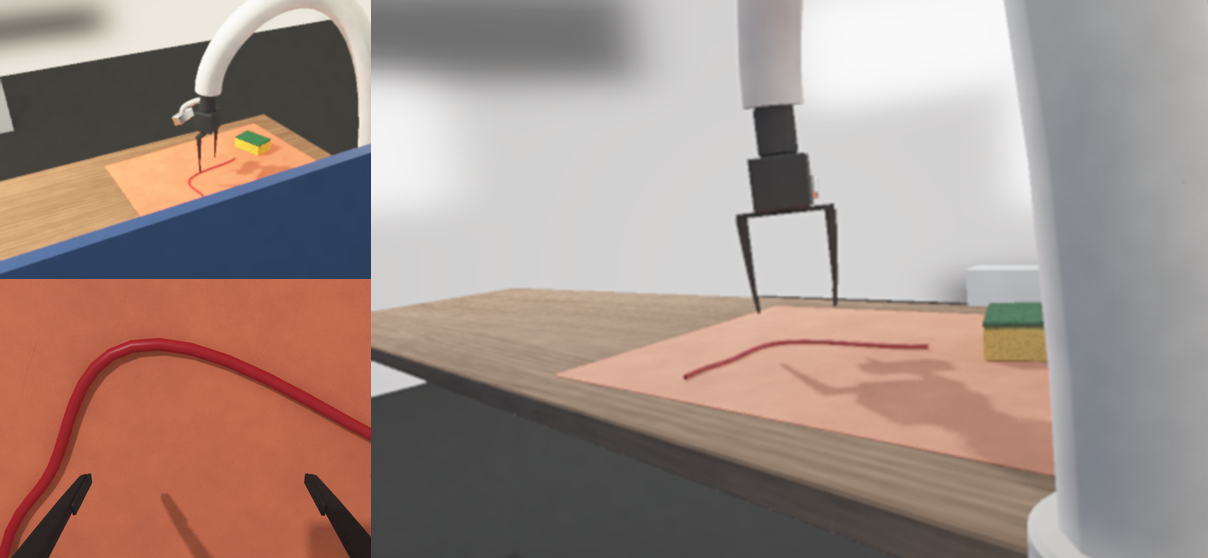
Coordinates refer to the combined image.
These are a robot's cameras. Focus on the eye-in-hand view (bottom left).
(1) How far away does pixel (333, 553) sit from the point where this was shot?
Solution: Seen from the camera, pixel (333, 553) lies at a depth of 204 mm.
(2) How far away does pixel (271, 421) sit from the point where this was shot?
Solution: Seen from the camera, pixel (271, 421) lies at a depth of 179 mm.
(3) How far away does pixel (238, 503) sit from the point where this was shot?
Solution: Seen from the camera, pixel (238, 503) lies at a depth of 195 mm.
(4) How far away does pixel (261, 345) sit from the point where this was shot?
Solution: Seen from the camera, pixel (261, 345) lies at a depth of 167 mm.
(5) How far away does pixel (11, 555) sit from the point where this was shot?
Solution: Seen from the camera, pixel (11, 555) lies at a depth of 208 mm.
